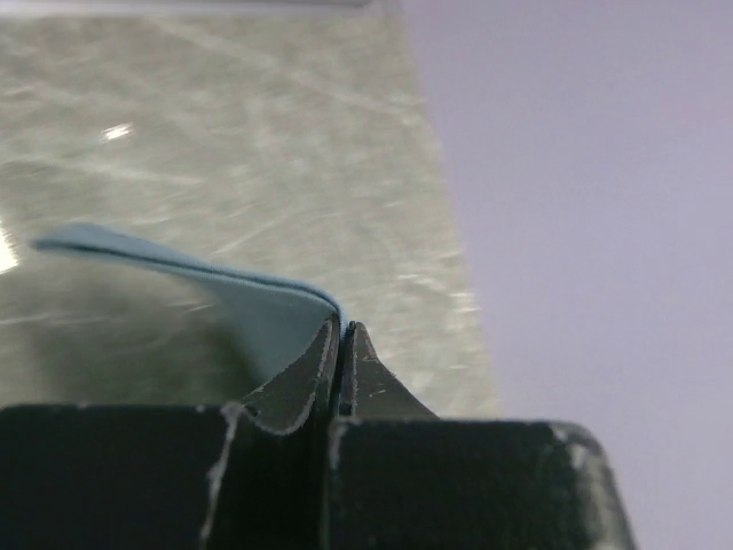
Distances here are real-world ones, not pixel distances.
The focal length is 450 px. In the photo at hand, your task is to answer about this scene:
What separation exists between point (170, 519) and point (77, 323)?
330mm

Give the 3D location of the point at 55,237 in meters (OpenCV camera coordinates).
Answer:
(-0.201, -0.026, 0.289)

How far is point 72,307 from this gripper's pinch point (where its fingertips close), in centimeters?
24.5

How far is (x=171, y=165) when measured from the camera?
358 millimetres

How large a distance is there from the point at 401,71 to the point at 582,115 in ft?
0.787

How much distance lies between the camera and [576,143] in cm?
55.0

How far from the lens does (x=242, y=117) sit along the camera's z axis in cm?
41.1

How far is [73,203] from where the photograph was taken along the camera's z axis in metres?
0.304

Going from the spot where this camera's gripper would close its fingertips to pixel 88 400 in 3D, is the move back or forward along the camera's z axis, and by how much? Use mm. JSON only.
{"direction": "forward", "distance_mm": 157}

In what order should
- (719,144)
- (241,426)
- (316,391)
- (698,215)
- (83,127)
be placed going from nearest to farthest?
(241,426)
(316,391)
(83,127)
(719,144)
(698,215)

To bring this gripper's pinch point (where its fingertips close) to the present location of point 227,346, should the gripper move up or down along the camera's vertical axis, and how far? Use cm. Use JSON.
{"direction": "down", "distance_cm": 4.2}

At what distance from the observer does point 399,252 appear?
0.587 meters

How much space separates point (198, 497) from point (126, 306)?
1.111 ft

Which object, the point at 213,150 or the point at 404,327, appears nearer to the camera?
the point at 213,150

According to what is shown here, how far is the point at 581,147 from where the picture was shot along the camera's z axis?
0.547m

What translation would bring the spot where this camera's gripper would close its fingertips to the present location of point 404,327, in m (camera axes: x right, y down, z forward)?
(0.058, 0.047, 0.442)

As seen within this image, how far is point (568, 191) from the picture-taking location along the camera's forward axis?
0.578 m

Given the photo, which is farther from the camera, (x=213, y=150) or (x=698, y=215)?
(x=698, y=215)

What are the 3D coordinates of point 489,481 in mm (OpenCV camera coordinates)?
(9, 14, 31)

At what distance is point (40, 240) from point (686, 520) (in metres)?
0.880

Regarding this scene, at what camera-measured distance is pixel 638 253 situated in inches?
21.96

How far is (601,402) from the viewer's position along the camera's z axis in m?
0.672

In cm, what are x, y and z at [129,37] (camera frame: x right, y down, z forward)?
(-17.9, -18.3, 33.7)

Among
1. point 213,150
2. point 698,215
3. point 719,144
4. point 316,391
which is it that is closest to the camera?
point 316,391

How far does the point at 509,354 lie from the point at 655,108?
409mm

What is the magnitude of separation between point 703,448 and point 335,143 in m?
0.636

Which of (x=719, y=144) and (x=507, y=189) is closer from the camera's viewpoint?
(x=719, y=144)
